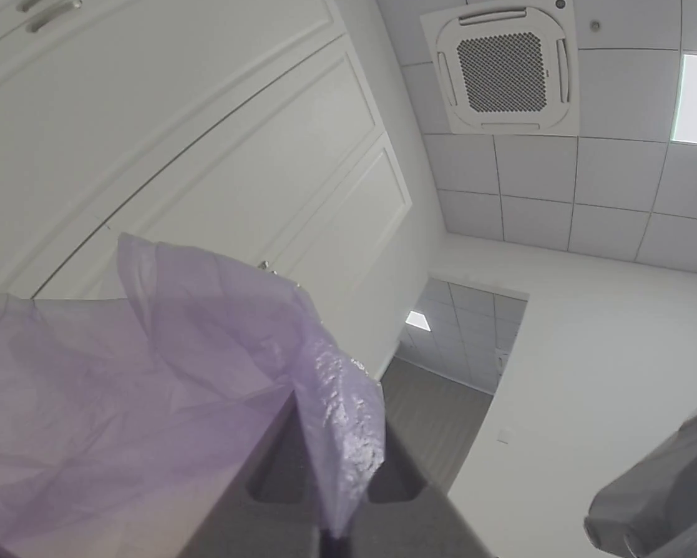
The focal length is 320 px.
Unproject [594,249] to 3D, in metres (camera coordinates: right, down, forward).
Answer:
(2.036, -0.155, 2.315)

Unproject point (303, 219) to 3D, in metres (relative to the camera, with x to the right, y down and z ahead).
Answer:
(-0.133, -0.175, 0.942)

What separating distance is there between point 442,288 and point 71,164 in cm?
403.6

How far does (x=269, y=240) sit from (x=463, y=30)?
5.615 ft

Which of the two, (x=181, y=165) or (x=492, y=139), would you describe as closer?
(x=181, y=165)

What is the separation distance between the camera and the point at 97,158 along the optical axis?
48.1 centimetres

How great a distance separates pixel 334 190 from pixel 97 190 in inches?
26.98

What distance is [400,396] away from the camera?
7.452 metres

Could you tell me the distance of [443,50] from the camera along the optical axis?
65.34 inches

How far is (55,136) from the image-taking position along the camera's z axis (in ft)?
1.337

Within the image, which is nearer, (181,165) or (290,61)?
(181,165)

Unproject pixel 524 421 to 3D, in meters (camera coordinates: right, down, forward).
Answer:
(1.183, 1.006, 2.024)

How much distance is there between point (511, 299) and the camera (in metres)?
3.470

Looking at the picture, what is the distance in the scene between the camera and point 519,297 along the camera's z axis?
2.577m

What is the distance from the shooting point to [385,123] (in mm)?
2011

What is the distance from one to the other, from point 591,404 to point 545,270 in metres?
1.142

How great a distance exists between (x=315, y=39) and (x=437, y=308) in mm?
4338

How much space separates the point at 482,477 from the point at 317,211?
2.066 meters

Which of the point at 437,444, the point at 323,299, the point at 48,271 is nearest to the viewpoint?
the point at 48,271

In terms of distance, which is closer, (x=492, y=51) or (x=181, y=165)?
(x=181, y=165)

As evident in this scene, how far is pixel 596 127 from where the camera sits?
5.068ft

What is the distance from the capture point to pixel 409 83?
6.762 ft

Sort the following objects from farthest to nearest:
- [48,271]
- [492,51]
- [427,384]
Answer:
1. [427,384]
2. [492,51]
3. [48,271]
